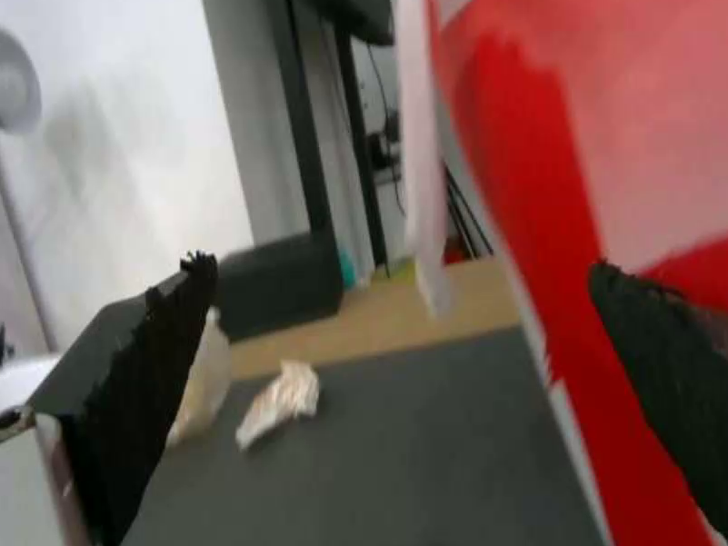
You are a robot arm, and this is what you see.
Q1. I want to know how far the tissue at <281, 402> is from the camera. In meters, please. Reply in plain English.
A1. From where the picture was taken, the tissue at <281, 402> is about 0.448m away.

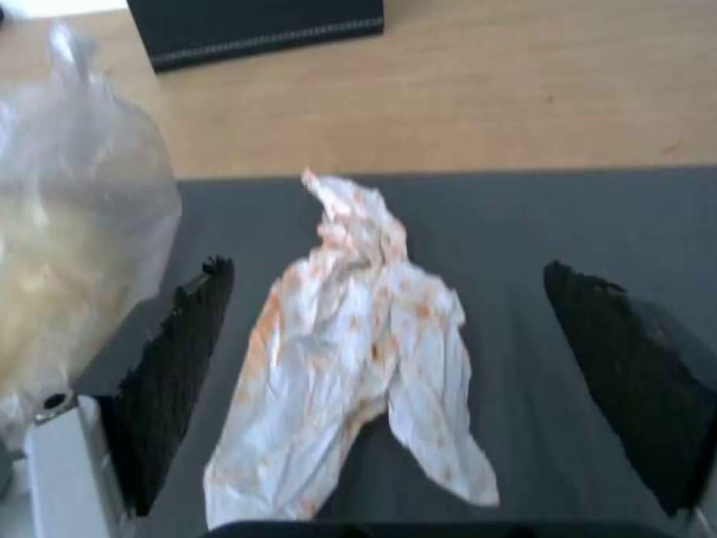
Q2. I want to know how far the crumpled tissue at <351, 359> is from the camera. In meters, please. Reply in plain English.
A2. From where the picture was taken, the crumpled tissue at <351, 359> is about 0.122m away.

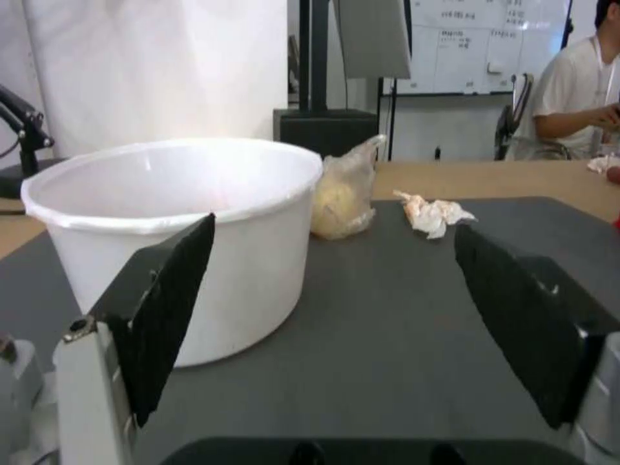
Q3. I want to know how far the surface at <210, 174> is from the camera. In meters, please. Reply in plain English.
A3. From where the picture was taken, the surface at <210, 174> is about 0.359m away.

